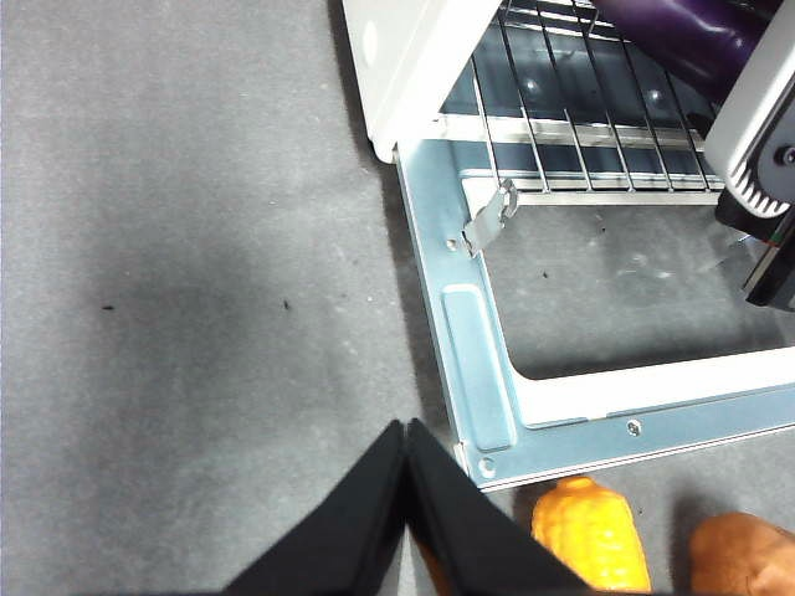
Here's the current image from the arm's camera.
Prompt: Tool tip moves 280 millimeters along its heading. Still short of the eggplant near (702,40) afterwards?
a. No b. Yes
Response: a

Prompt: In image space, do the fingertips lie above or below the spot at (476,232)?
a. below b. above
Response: a

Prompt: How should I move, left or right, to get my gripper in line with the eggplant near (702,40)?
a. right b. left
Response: a

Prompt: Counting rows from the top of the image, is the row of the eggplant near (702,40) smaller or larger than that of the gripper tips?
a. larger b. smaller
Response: b

